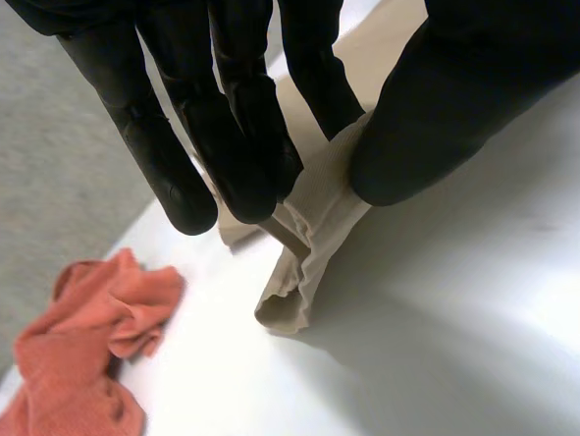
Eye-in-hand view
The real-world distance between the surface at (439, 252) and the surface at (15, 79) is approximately 27.3 inches.
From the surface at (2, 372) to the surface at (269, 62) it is 30.8 inches.
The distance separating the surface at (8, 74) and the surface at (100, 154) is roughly 6.8 inches.
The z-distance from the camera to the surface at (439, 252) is 9.7 inches.
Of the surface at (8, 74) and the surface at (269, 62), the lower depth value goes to the surface at (8, 74).
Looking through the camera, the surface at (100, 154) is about 27.6 inches away.
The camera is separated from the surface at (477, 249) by 9.0 inches.
